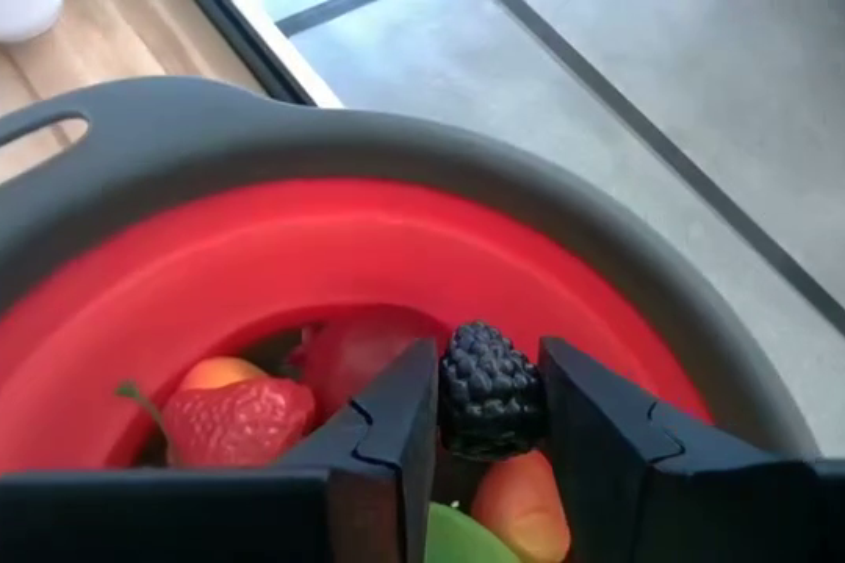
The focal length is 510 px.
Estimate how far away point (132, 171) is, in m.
0.112
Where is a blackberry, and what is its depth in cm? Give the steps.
Pixel: (492, 393)
Opposite edges: (492, 327), (492, 460)
Apparent size = 460 - 327 = 133 px
Actual size: about 2.6 cm
Depth = focal length * actual size / apparent size = 510 * 2.6 / 133 = 10.0 cm
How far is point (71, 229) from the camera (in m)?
0.110
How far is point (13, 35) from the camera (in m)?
0.364
